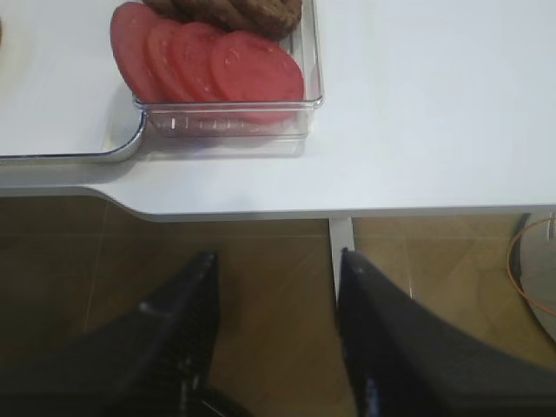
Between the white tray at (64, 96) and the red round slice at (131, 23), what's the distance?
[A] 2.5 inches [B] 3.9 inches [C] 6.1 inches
[B] 3.9 inches
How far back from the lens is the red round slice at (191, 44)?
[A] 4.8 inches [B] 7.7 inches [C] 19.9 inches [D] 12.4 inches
[D] 12.4 inches
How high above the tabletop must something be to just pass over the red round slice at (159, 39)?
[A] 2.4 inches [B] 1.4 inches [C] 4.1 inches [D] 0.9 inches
[A] 2.4 inches
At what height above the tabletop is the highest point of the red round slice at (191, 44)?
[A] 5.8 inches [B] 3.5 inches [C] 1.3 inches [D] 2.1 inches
[D] 2.1 inches
